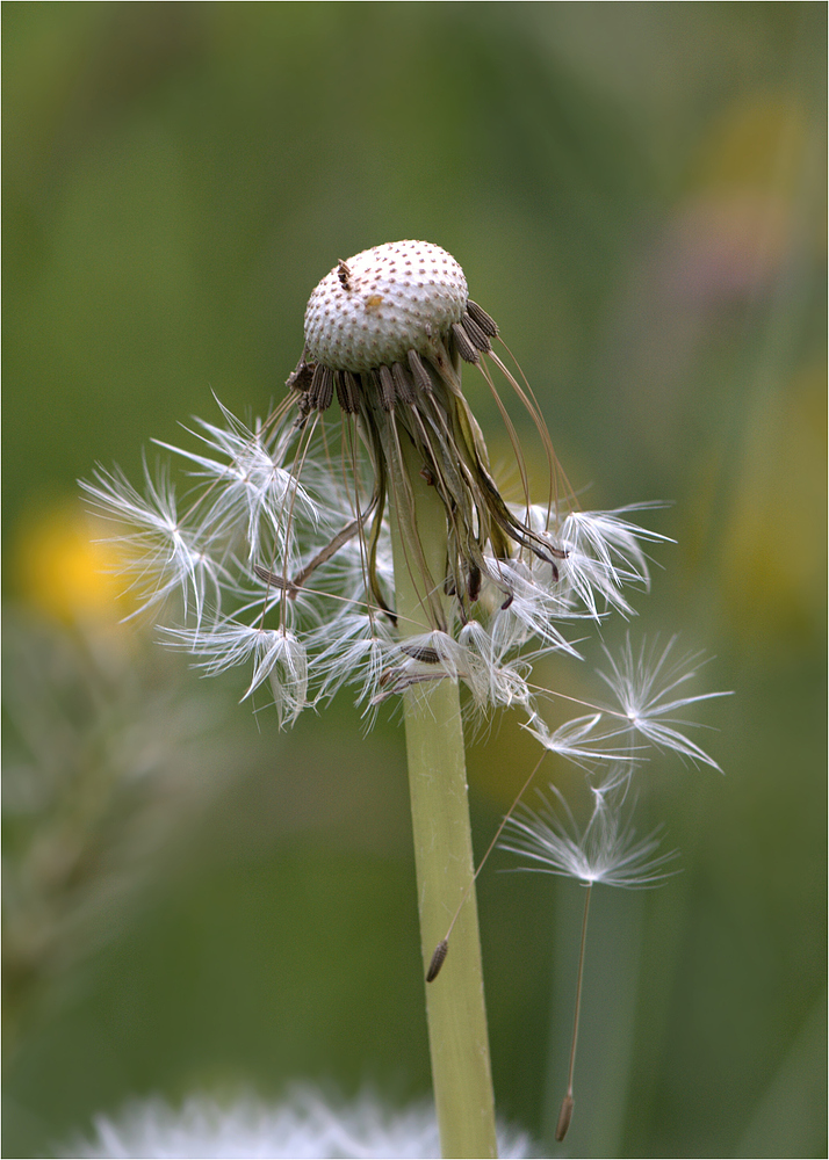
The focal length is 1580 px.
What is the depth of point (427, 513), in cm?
8.1
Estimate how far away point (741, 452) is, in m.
0.137
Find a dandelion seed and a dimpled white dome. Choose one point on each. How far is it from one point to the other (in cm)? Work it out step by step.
Dandelion seed: pixel (584, 865), depth ≈ 9.4 cm
Dimpled white dome: pixel (384, 306), depth ≈ 7.7 cm
Difference across the image ≈ 3.3 cm
Depth difference = 9.4 - 7.7 = 1.7 cm
Total distance = √(difference across the image² + depth difference²) = √(3.3² + 1.7²) = 3.7 cm
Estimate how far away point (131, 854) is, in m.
0.124
